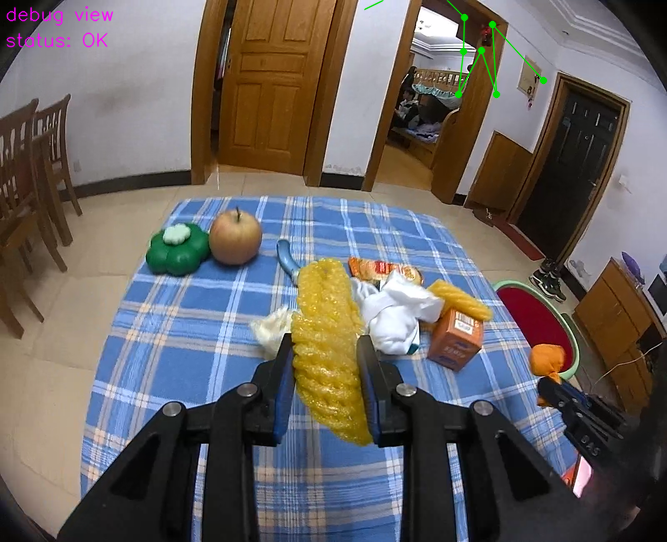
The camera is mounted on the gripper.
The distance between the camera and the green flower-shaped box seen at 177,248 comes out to 27.4 centimetres.
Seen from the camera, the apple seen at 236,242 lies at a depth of 28.1 centimetres.
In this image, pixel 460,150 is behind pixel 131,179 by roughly 55.0 centimetres.
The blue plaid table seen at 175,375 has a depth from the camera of 18.8 centimetres.
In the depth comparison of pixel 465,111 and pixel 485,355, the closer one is pixel 485,355.
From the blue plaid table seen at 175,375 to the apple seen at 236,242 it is 16.1 centimetres.
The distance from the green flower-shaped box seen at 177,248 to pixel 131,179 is 188.6 centimetres.
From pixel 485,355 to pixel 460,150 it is 235.6 centimetres.
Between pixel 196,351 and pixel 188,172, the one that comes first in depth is pixel 196,351.
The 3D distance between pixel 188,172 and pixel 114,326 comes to 177.1 centimetres.
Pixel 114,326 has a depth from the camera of 20.1 centimetres.
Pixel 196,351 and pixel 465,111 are 260.0 centimetres apart.
